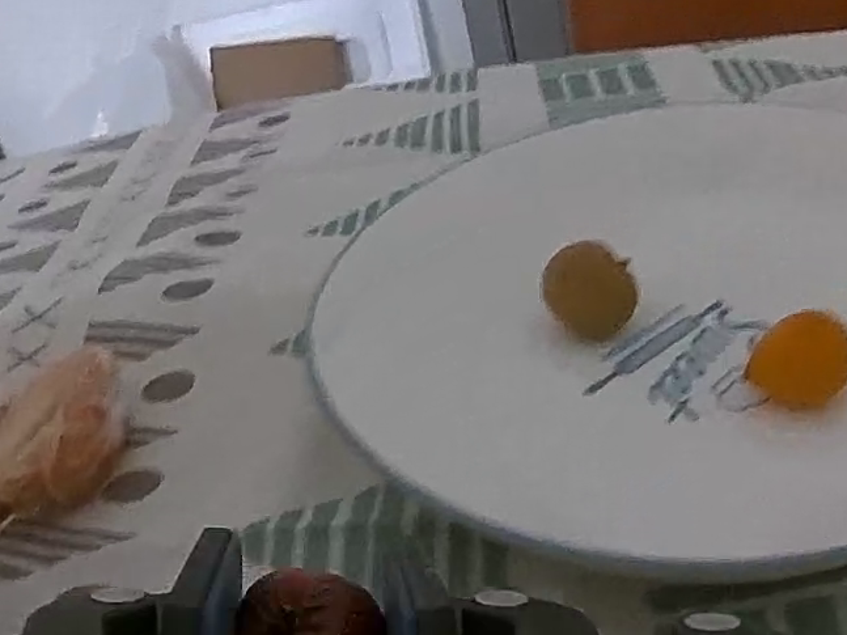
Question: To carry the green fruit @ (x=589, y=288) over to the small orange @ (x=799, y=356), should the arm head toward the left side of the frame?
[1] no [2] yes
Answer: [1]

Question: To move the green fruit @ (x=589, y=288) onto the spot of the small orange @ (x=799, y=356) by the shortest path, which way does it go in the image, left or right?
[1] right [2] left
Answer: [1]

